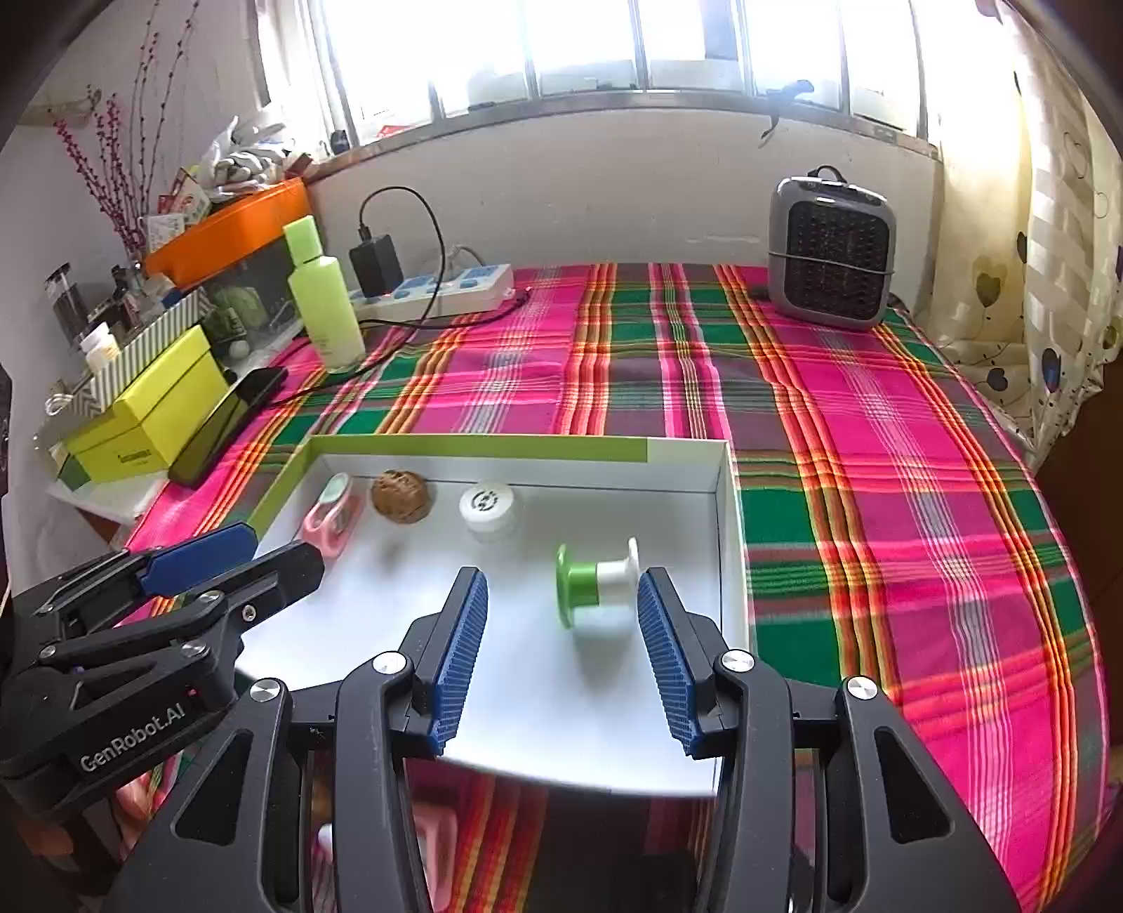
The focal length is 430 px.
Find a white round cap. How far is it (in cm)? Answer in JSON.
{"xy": [489, 508], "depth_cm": 19.8}
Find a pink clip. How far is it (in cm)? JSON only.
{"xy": [329, 524], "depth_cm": 20.5}
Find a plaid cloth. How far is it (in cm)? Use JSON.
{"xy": [906, 556], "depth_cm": 16.1}
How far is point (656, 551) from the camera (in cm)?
19.1
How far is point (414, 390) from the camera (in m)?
0.319
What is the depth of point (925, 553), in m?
0.160
